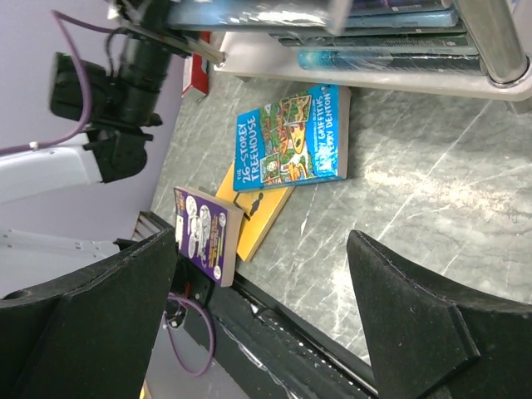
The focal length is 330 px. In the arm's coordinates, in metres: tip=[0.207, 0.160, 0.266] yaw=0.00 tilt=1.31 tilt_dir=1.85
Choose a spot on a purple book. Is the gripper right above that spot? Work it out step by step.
Purple book: at (208, 220)
Where the gripper would land: (454, 272)
Offset right in the image ≈ -0.368 m
Offset up in the image ≈ 0.107 m
Image right, in the arm's axes = (cos(yaw), sin(yaw)) = (cos(0.00), sin(0.00)) = (1.000, 0.000)
Image up, in the arm's axes = (-sin(yaw), cos(yaw)) = (0.000, 1.000)
Move = offset right × image right + offset up × image up = -0.368 × (1.000, 0.000) + 0.107 × (0.000, 1.000) = (-0.368, 0.107) m
New position = tip + move = (0.207, 0.160) + (-0.368, 0.107) = (-0.161, 0.267) m
Length of the move = √((-0.368)² + 0.107²) = 0.383 m
Lined up (within 0.02 m)? 0.383 ≥ 0.02, so no
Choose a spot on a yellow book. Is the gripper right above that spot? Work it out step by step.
Yellow book: at (261, 207)
Where the gripper would land: (454, 272)
Offset right in the image ≈ -0.260 m
Offset up in the image ≈ 0.115 m
Image right, in the arm's axes = (cos(yaw), sin(yaw)) = (cos(0.00), sin(0.00)) = (1.000, 0.000)
Image up, in the arm's axes = (-sin(yaw), cos(yaw)) = (0.000, 1.000)
Move = offset right × image right + offset up × image up = -0.260 × (1.000, 0.000) + 0.115 × (0.000, 1.000) = (-0.260, 0.115) m
New position = tip + move = (0.207, 0.160) + (-0.260, 0.115) = (-0.053, 0.275) m
Length of the move = √((-0.260)² + 0.115²) = 0.284 m
Lined up (within 0.02 m)? 0.284 ≥ 0.02, so no
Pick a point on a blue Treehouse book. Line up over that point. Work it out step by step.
Blue Treehouse book: at (293, 140)
Where the gripper would land: (454, 272)
Offset right in the image ≈ -0.170 m
Offset up in the image ≈ 0.189 m
Image right, in the arm's axes = (cos(yaw), sin(yaw)) = (cos(0.00), sin(0.00)) = (1.000, 0.000)
Image up, in the arm's axes = (-sin(yaw), cos(yaw)) = (0.000, 1.000)
Move = offset right × image right + offset up × image up = -0.170 × (1.000, 0.000) + 0.189 × (0.000, 1.000) = (-0.170, 0.189) m
New position = tip + move = (0.207, 0.160) + (-0.170, 0.189) = (0.037, 0.349) m
Length of the move = √((-0.170)² + 0.189²) = 0.254 m
Lined up already (within 0.02 m)? 0.254 ≥ 0.02, so no
